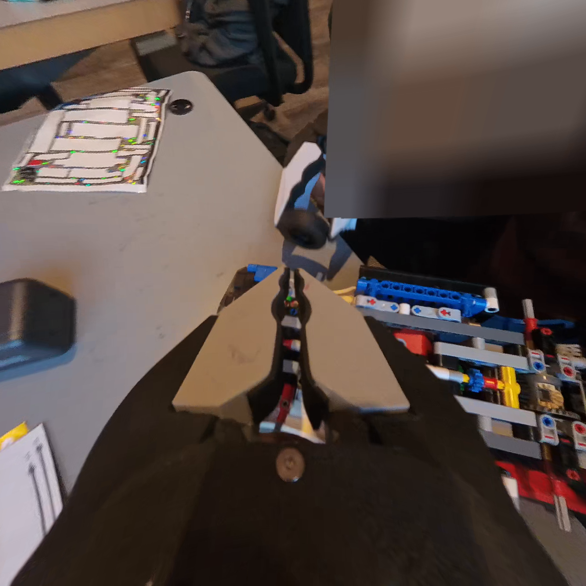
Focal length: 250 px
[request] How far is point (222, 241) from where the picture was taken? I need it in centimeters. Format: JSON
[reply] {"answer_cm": 26.9}
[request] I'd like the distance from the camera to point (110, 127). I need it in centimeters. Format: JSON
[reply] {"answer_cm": 32.7}
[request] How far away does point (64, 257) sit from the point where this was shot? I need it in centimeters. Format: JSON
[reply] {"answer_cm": 25.4}
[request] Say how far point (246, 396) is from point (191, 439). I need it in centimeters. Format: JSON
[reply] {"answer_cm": 1.6}
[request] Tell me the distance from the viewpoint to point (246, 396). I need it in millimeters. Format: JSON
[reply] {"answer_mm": 67}
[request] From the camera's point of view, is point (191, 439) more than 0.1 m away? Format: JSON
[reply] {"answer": false}
